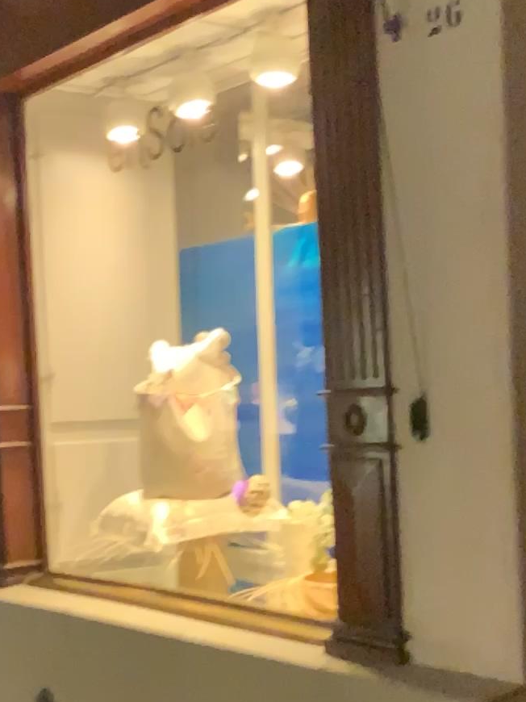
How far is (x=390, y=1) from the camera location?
11.3 ft

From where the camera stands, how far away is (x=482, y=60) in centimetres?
317

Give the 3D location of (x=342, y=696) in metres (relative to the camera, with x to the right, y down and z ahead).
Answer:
(0.22, 0.94, 3.47)

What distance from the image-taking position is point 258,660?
376 centimetres

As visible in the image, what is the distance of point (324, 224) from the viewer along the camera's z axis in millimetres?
3640

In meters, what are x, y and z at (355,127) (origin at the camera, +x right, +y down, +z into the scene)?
(0.25, -0.61, 3.62)

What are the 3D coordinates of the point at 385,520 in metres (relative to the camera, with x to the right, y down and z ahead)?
(0.34, 0.48, 3.63)

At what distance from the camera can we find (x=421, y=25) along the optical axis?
3.35 metres

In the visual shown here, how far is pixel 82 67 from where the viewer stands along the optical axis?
16.3 feet

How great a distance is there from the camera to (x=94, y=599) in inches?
188

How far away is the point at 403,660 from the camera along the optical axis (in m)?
3.45

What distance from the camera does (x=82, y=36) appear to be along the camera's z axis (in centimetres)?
487
